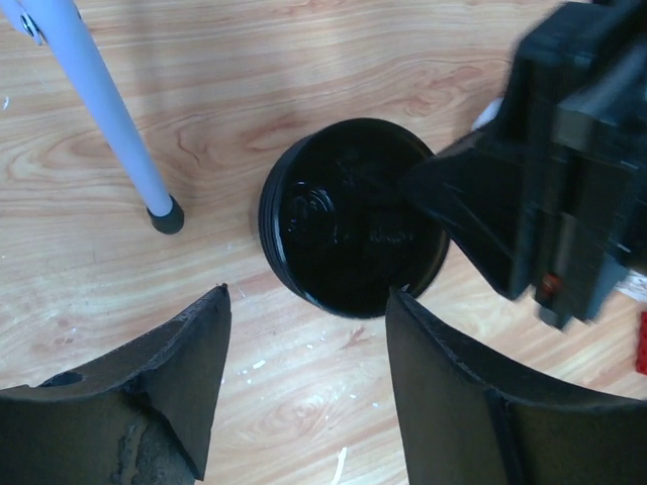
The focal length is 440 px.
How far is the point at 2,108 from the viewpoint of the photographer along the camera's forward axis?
238mm

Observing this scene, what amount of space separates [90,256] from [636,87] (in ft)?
0.878

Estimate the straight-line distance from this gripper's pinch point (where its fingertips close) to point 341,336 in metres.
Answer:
0.183

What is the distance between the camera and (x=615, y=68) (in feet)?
0.325

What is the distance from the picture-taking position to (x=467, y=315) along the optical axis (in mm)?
366

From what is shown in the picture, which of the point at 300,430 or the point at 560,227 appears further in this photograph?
the point at 300,430

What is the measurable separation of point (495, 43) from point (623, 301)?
282 millimetres

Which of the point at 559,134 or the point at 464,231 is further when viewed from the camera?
the point at 464,231

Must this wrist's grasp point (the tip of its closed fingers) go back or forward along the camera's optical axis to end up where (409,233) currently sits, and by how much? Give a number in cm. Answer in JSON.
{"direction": "forward", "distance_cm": 6.7}

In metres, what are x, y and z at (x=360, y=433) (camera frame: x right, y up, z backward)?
(0.028, -0.147, -0.333)

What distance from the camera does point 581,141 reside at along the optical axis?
0.096 m

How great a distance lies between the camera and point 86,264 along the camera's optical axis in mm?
258

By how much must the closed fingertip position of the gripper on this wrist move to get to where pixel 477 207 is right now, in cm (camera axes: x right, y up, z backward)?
(6.5, 3.2, -2.1)

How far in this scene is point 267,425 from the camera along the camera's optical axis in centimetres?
30.5

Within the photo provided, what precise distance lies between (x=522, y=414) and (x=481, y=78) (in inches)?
14.11

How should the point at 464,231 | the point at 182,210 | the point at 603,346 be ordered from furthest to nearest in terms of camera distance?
the point at 603,346
the point at 182,210
the point at 464,231

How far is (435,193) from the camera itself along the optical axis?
0.613 feet

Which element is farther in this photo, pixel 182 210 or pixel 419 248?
pixel 182 210

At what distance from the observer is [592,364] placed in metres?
0.427

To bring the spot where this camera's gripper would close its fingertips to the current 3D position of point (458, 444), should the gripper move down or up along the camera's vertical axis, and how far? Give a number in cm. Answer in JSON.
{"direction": "down", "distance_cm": 1.7}

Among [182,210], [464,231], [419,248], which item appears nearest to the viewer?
[464,231]

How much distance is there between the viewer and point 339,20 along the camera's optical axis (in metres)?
0.312

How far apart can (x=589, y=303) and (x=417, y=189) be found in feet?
0.282

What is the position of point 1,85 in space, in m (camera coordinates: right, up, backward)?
(-0.180, 0.088, -0.238)

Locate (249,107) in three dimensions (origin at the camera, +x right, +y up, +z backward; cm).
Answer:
(-5.0, 9.0, -29.0)

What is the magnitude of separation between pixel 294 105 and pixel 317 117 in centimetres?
1.9

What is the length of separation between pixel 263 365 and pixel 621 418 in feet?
0.911
